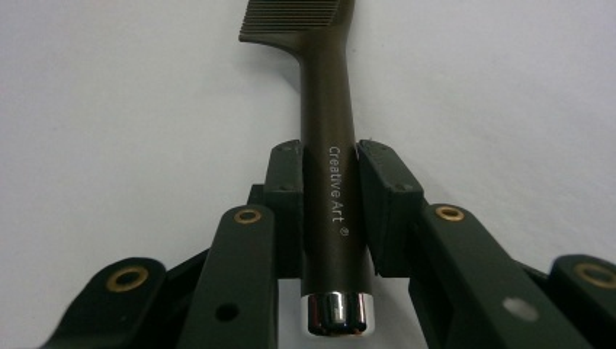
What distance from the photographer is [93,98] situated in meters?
0.149

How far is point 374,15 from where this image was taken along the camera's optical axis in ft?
0.512

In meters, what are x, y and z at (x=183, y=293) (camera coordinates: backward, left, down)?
(-0.066, 0.026, 0.025)

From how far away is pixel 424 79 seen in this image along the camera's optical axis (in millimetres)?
136

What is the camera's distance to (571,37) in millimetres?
138

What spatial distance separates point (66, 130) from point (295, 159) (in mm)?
120

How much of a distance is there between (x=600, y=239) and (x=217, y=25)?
18.3 centimetres

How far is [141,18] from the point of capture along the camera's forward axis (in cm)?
17.2

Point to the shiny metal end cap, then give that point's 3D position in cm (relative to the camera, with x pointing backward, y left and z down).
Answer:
(334, 311), at (-7.3, -0.6, 3.2)

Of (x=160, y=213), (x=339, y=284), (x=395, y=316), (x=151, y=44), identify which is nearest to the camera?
(x=339, y=284)

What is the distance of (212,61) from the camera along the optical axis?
152mm

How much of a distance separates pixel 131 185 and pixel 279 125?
6.4 centimetres

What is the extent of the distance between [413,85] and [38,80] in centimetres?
18.3

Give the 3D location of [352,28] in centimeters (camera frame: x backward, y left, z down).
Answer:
(-15.3, -2.2, -7.1)

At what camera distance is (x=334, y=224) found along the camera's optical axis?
83 mm

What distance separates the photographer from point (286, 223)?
7.4cm

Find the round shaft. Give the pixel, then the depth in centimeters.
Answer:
[334, 197], 8.6 centimeters

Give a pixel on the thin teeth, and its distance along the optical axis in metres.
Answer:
[291,18], 0.132 metres

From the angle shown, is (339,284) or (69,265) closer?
(339,284)

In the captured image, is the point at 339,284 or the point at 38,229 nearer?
the point at 339,284
